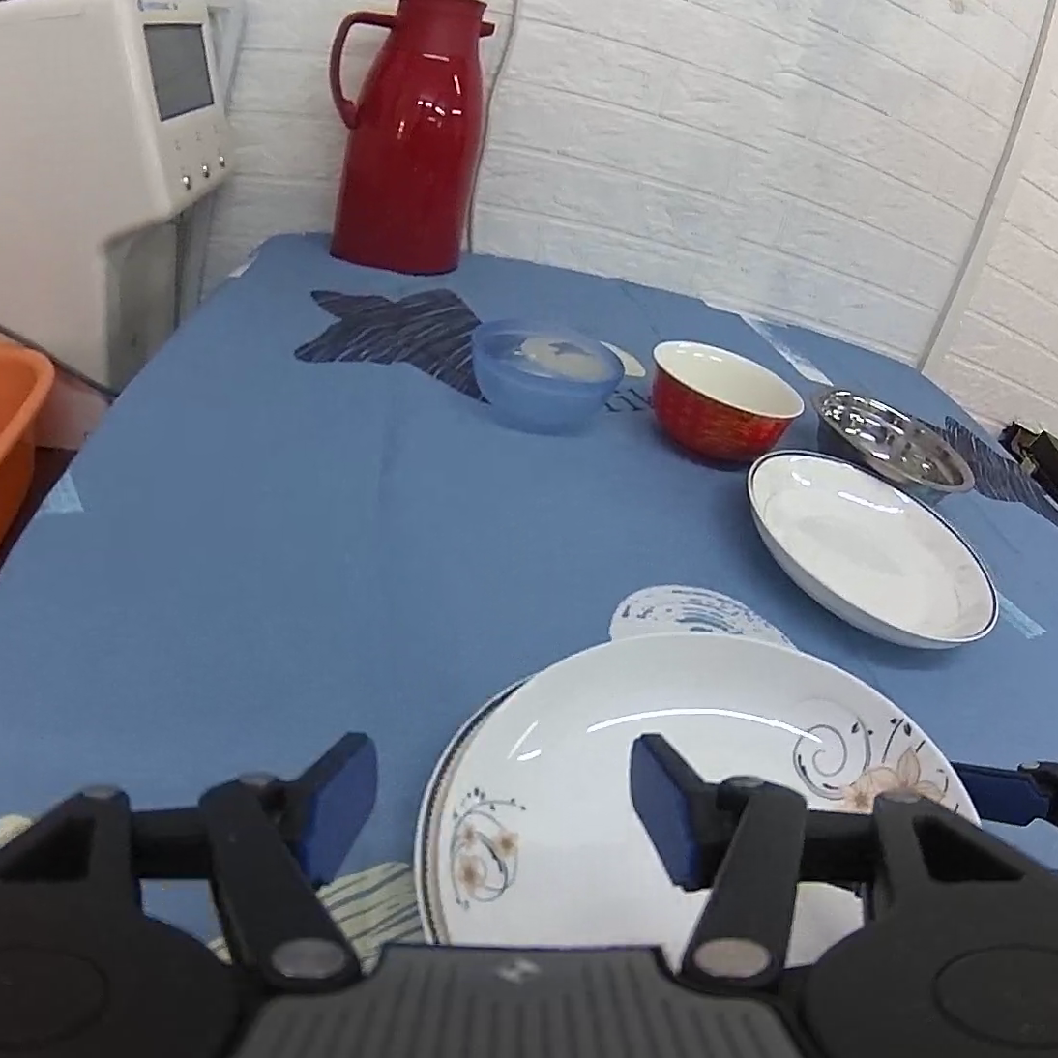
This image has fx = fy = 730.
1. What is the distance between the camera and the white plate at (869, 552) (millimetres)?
435
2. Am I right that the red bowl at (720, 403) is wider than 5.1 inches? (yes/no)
no
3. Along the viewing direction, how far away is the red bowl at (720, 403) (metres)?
0.433
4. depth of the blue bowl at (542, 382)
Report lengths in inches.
16.6
